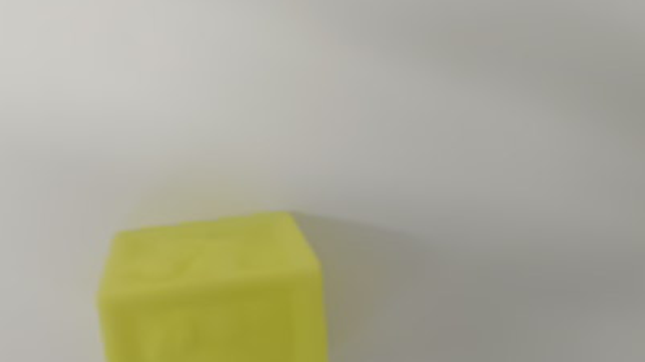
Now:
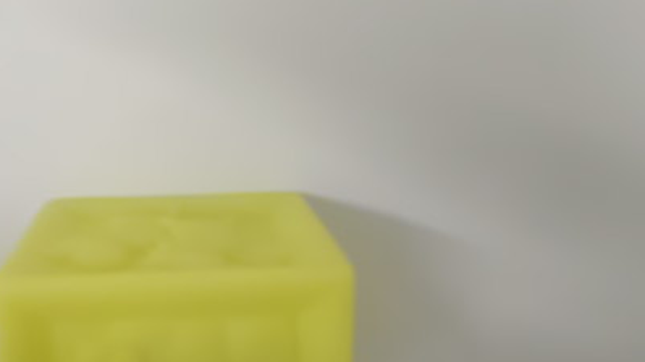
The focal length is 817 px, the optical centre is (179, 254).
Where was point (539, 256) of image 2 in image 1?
[463, 238]
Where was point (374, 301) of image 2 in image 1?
[351, 281]
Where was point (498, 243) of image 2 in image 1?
[433, 232]
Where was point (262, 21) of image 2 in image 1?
[253, 98]
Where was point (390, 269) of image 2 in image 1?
[360, 257]
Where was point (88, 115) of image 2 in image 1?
[139, 173]
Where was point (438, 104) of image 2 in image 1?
[380, 141]
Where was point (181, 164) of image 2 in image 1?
[207, 199]
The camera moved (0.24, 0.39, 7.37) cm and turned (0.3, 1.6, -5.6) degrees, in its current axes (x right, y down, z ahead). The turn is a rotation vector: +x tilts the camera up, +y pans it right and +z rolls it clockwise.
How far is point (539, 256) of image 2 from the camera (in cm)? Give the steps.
In image 1: (463, 238)
Lens distortion: small
With the camera's turn undone = (463, 238) rotated by (-0.3, -1.6, 5.6) degrees = (438, 269)
Disparity in x = 438 - 539 = -101 px
Pixels from centre = 438 - 179 = 259 px
Depth = (focal length * move right - pixels from centre * move ahead) / disparity = (817 * 0.24 - 259 * 7.37) / (-101) = (196.08 - 1908.83) / (-101) = -1712.75 / (-101) = 17.0 cm
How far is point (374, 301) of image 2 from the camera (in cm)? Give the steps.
In image 1: (351, 281)
Lens distortion: small
With the camera's turn undone = (351, 281) rotated by (-0.3, -1.6, 5.6) degrees = (324, 301)
Disparity in x = 324 - 374 = -50 px
Pixels from centre = 324 - 179 = 145 px
Depth = (focal length * move right - pixels from centre * move ahead) / disparity = (817 * 0.24 - 145 * 7.37) / (-50) = (196.08 - 1068.65) / (-50) = -872.57 / (-50) = 17.5 cm
